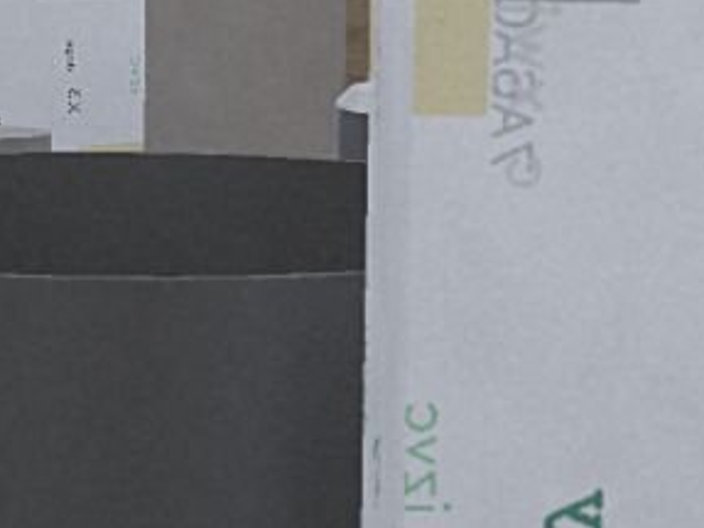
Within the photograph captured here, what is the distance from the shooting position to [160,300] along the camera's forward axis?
492 millimetres

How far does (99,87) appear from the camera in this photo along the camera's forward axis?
778 mm

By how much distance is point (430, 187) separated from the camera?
1.334ft

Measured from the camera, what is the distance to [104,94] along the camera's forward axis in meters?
0.780

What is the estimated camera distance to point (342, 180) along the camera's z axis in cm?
67.6

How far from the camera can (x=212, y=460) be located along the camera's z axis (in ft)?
1.634
